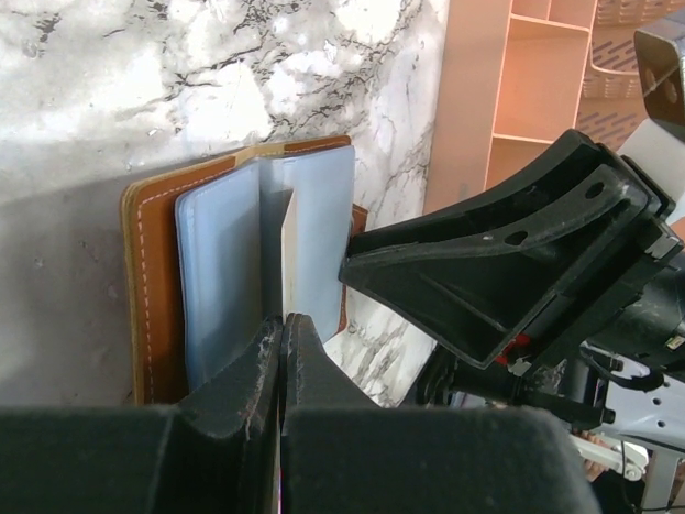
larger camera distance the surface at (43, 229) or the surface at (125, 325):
the surface at (125, 325)
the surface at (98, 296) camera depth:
12.6 cm
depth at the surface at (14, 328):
10.7 cm
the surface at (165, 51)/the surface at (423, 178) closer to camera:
the surface at (165, 51)
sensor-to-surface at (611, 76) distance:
53.8 cm
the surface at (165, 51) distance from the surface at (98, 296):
7.2 cm
